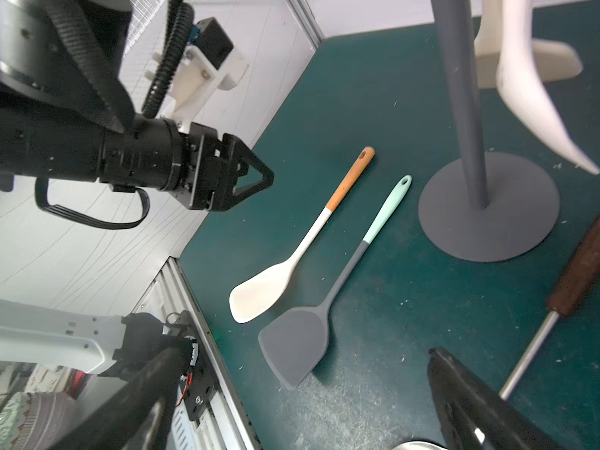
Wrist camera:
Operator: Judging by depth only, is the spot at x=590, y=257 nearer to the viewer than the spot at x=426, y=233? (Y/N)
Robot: Y
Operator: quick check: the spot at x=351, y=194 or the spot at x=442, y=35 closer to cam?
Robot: the spot at x=442, y=35
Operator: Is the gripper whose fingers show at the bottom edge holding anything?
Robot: No, its fingers are open and nothing is held between them.
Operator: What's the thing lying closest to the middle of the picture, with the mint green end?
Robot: A grey spatula or turner
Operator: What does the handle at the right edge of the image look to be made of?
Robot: It looks like dark brown wood, with a metal shaft coming out of it.
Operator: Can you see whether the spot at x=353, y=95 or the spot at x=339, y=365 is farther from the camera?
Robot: the spot at x=353, y=95
